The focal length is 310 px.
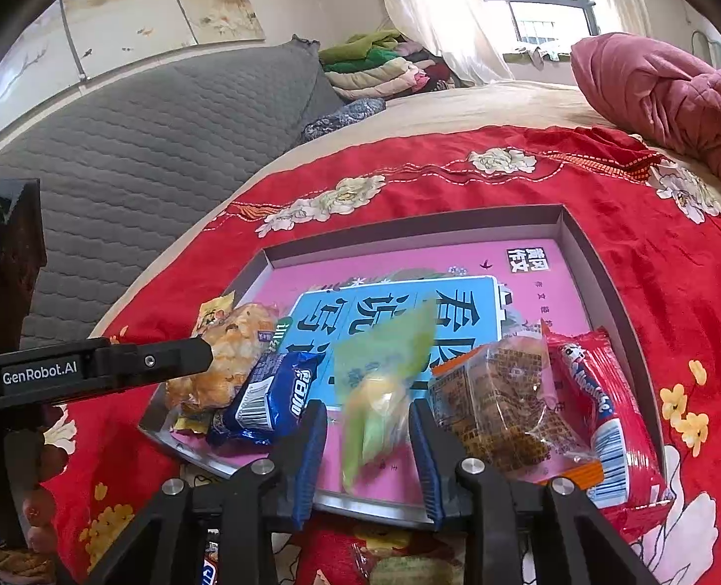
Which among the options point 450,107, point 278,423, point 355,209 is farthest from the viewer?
point 450,107

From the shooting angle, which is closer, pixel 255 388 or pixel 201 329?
pixel 255 388

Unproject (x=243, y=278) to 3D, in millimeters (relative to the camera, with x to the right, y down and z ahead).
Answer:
(-118, -17, 294)

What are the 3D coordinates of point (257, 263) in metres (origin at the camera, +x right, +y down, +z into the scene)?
(-0.109, -0.032, 0.313)

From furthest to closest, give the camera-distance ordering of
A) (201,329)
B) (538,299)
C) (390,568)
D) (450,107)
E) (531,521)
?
(450,107) → (201,329) → (538,299) → (390,568) → (531,521)

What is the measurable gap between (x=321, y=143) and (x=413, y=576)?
3.418 ft

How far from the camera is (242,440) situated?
0.161 meters

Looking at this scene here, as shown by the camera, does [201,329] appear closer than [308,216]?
Yes

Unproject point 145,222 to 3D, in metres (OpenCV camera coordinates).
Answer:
(-0.531, -0.191, 0.608)

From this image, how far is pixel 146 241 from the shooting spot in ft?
1.991

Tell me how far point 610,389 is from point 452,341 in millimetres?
100

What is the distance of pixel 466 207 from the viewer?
0.288 meters

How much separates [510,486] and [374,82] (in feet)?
6.236

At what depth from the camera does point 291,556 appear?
4.05 inches

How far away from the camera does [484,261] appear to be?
22.6 cm

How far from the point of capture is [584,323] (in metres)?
0.146

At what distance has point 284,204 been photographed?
1.644ft

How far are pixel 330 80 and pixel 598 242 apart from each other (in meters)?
1.833

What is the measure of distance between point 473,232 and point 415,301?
87mm

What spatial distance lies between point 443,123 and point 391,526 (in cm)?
78.2

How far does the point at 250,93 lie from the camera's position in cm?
95.5

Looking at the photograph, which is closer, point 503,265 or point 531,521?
point 531,521

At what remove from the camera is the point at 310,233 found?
1.226 feet
